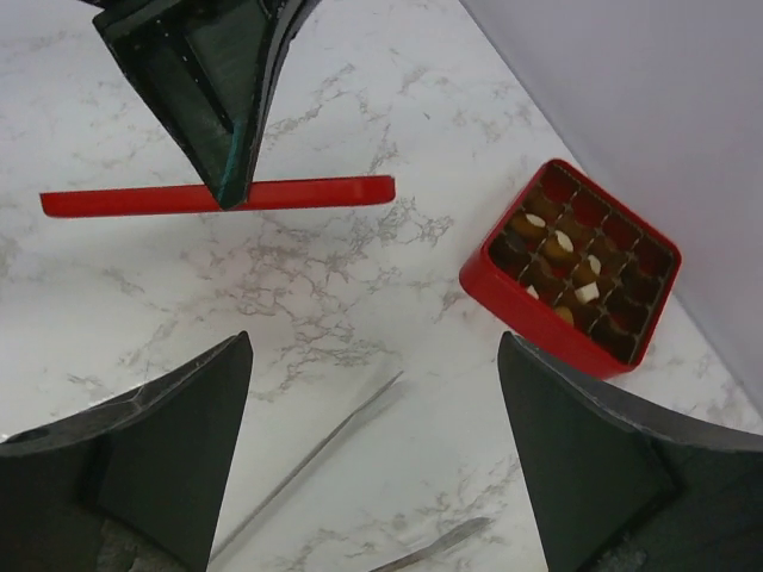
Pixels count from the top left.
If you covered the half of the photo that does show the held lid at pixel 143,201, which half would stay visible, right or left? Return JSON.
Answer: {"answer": "right"}
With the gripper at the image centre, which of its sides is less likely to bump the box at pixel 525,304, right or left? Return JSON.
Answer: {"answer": "left"}
